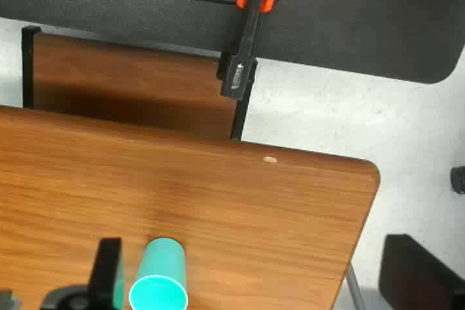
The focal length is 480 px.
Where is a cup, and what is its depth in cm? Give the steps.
Position in the image: (159, 280)
Edge pixels: (135, 280), (186, 280)
Span in the image = 186 − 135 = 51 px
True span ≈ 4.3 cm
Distance = focal length × true span ÷ span in the image = 480 × 4.3 ÷ 51 = 40.5 cm
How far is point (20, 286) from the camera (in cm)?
48.9
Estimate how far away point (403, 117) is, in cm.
111.7
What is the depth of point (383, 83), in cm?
108.6
